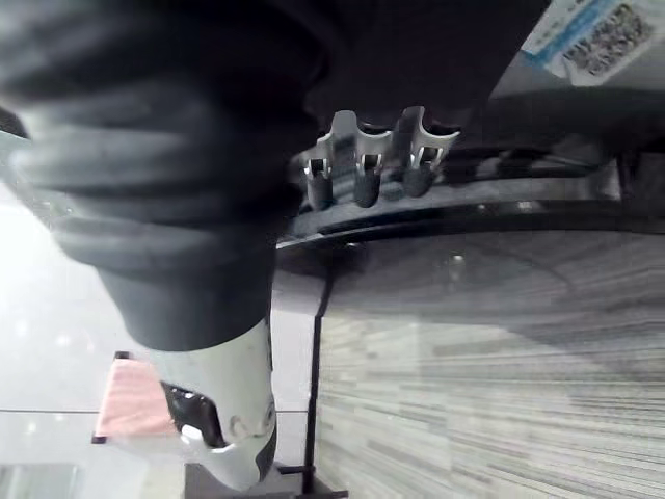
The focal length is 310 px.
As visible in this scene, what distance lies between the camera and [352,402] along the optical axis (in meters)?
1.274

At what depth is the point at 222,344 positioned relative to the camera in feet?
0.196

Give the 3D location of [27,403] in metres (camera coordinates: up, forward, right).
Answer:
(-0.498, 1.071, -1.042)

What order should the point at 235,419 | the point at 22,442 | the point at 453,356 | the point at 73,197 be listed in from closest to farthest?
the point at 73,197 → the point at 235,419 → the point at 453,356 → the point at 22,442

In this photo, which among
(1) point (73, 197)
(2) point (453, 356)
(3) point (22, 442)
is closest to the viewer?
(1) point (73, 197)

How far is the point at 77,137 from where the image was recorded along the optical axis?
4.0 centimetres

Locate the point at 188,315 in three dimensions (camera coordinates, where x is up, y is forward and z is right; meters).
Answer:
(-0.010, 0.057, -0.025)

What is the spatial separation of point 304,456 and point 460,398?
1.076 m

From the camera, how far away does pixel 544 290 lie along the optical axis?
18.7 cm

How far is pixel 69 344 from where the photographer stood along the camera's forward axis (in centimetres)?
115.9

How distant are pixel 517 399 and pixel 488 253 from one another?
25.93 inches

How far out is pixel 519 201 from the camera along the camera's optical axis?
122 millimetres

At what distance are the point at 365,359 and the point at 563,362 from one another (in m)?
0.739

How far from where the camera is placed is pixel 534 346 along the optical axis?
637 millimetres

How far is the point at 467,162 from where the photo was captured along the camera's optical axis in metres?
0.129

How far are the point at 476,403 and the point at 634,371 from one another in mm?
334

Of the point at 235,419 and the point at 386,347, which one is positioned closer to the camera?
the point at 235,419

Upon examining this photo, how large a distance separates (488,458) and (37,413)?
56.47 inches

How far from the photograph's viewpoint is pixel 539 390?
2.020ft

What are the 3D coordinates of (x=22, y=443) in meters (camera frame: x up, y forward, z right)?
(-0.624, 1.041, -1.041)

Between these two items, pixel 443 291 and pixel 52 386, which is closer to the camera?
pixel 443 291

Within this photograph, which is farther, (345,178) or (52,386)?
(52,386)

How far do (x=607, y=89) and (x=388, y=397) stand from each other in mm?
1073
